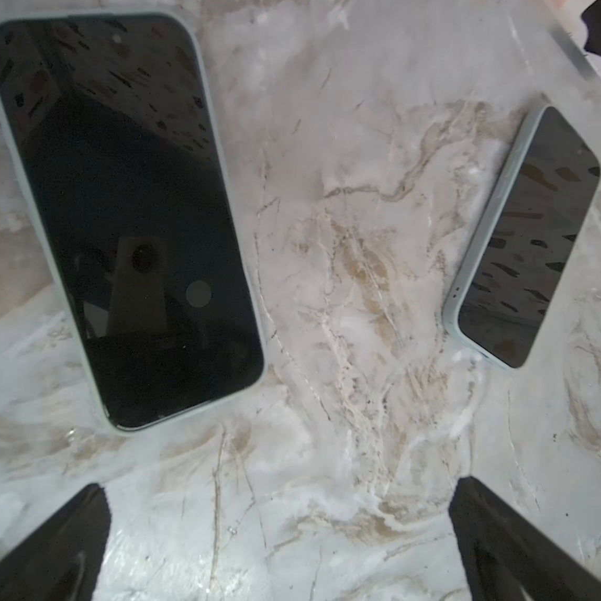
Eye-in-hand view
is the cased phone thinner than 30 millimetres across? No.
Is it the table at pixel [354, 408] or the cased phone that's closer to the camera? cased phone
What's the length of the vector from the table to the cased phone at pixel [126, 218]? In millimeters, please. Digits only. 145
